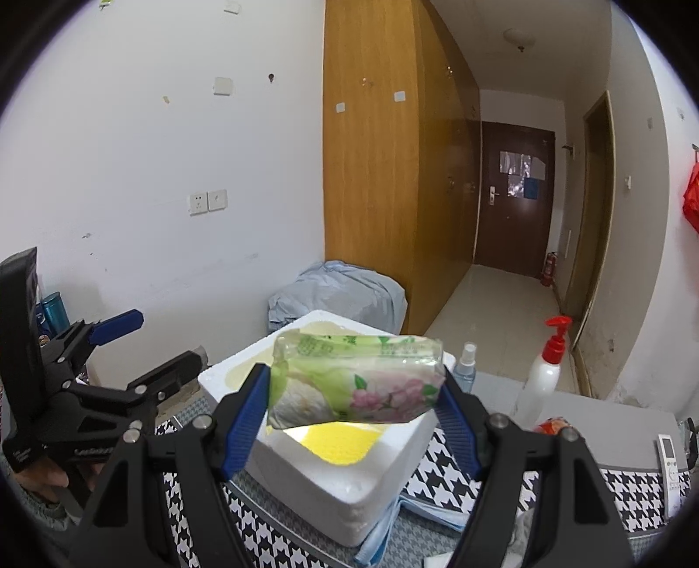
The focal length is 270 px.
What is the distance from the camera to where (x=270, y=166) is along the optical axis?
114.7 centimetres

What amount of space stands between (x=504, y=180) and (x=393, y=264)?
264.6 centimetres

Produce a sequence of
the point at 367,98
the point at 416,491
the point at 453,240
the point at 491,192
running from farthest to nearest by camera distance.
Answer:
the point at 491,192 > the point at 453,240 > the point at 367,98 > the point at 416,491

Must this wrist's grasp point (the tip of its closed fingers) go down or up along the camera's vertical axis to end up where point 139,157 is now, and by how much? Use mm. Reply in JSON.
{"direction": "up", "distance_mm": 529}

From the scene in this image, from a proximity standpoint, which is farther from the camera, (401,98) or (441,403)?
(401,98)

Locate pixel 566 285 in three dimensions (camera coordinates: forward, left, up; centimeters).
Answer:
(208.6, -223.8, 12.1)

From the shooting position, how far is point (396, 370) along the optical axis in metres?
0.097

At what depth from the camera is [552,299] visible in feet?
7.952

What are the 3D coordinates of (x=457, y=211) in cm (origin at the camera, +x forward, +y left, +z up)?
(205.3, -90.8, 72.2)

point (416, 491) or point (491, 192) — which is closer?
point (416, 491)

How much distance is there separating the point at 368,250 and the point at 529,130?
9.946 ft

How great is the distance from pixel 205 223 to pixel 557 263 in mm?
3604

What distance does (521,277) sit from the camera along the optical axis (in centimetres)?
304.6

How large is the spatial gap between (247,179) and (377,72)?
0.897 meters

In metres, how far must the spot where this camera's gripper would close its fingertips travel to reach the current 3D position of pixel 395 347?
0.034

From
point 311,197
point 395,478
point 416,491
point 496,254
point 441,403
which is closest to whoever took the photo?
point 441,403

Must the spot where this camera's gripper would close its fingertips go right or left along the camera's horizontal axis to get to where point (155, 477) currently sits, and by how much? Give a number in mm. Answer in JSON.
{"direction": "left", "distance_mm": 63}

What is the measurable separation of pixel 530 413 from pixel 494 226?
140.46 inches

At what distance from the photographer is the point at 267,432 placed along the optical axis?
0.161 m

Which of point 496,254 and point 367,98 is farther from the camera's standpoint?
point 496,254

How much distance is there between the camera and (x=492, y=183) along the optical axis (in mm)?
2955

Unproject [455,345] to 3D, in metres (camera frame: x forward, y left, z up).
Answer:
(1.781, -0.756, -0.345)

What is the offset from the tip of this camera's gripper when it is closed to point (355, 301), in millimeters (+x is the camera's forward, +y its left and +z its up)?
(1126, -26, 16)

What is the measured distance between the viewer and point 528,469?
0.056m

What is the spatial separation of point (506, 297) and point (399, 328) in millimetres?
1745

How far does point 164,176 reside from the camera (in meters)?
0.743

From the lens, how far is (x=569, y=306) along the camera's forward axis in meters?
2.002
